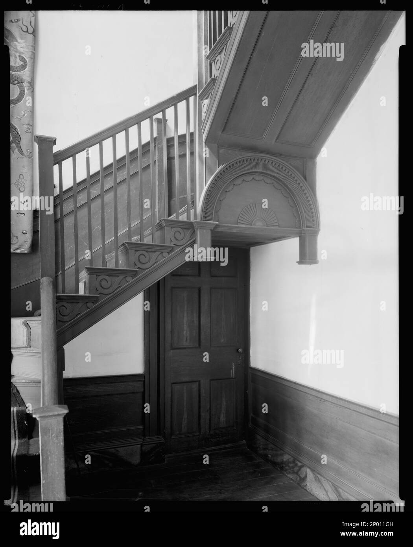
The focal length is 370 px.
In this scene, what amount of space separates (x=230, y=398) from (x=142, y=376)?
101 centimetres

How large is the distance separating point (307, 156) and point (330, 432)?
2.21m

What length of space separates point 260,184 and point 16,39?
2.57 metres

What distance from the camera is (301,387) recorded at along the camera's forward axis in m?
3.20

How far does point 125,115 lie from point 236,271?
199cm

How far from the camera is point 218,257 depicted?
4.09m

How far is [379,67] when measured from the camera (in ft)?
8.56

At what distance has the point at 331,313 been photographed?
9.59 ft

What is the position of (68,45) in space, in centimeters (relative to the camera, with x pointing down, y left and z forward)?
(-220, 133, 360)

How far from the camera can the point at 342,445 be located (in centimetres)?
275

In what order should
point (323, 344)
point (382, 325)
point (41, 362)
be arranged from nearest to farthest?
point (41, 362), point (382, 325), point (323, 344)

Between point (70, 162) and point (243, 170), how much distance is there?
178 centimetres

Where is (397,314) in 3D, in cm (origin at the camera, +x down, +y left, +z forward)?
(26, -121, 237)

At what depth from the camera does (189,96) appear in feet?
9.43

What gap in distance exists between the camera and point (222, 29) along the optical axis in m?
2.85

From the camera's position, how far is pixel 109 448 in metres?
3.53

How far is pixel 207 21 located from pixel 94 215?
1.93 metres

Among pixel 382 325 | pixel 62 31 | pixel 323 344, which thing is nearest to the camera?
pixel 382 325

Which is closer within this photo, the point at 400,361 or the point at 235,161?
the point at 400,361

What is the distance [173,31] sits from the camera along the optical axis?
4.00 metres

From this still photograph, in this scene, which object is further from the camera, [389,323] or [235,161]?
[235,161]

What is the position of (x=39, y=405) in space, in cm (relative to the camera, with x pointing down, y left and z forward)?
(87, 111, 247)

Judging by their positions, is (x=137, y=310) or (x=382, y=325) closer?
(x=382, y=325)
